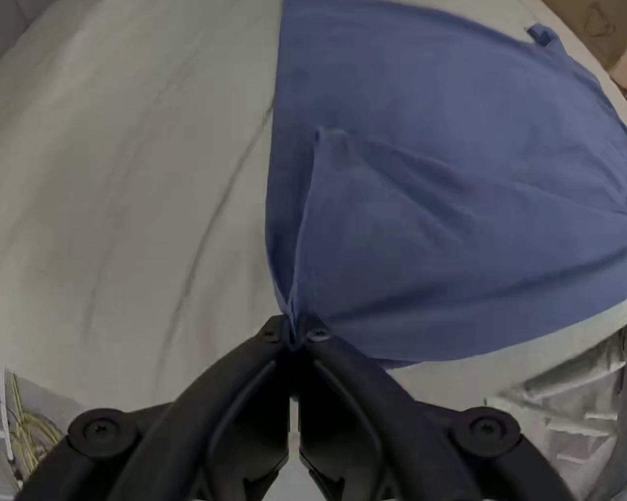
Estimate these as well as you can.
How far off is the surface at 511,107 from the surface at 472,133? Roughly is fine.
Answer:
Looks like 3 inches.
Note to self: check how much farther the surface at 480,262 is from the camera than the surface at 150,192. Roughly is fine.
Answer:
Something like 2 inches.
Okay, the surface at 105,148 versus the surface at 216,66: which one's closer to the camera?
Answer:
The surface at 105,148 is in front.
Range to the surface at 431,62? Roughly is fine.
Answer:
It's about 9 inches away.
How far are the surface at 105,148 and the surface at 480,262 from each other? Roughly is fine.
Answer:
Straight line: 12 inches.
